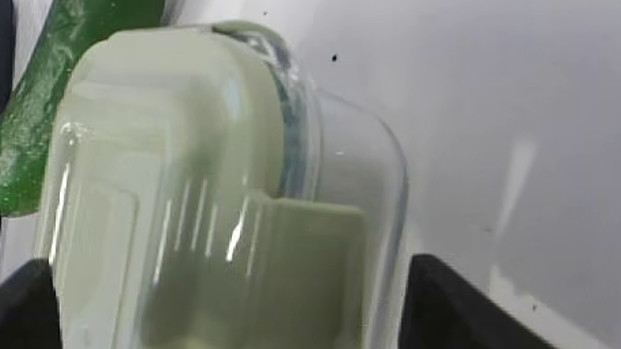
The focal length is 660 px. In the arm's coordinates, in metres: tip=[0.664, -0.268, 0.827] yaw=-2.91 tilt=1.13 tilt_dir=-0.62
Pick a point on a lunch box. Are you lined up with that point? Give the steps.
Lunch box: at (204, 269)
Spot straight below the gripper: (226, 302)
Offset right in the image ≈ -0.002 m
Offset up in the image ≈ 0.006 m
Image right, in the arm's axes = (cos(yaw), sin(yaw)) = (cos(-2.91), sin(-2.91)) = (-0.973, -0.230)
Image up, in the arm's axes = (-sin(yaw), cos(yaw)) = (0.230, -0.973)
Move = offset right × image right + offset up × image up = -0.002 × (-0.973, -0.230) + 0.006 × (0.230, -0.973) = (0.003, -0.005) m
New position = tip + move = (0.664, -0.268) + (0.003, -0.005) = (0.667, -0.273) m
Length of the move = √(0.003² + (-0.005)²) = 0.006 m
Lined up (within 0.02 m)? 0.006 < 0.02, so yes
